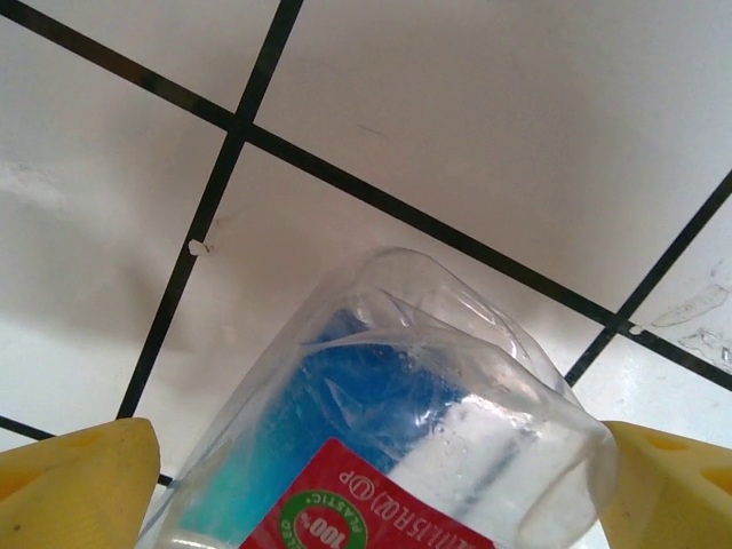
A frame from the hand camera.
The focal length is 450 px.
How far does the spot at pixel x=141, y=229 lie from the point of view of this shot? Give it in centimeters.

10.2 cm

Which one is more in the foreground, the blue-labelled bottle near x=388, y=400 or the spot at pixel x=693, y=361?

The blue-labelled bottle near x=388, y=400

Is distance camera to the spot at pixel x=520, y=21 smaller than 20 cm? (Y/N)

Y

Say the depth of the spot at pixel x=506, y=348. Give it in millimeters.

113 mm

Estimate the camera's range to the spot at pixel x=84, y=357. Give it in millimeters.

114 mm

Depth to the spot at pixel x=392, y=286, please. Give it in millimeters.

108 mm

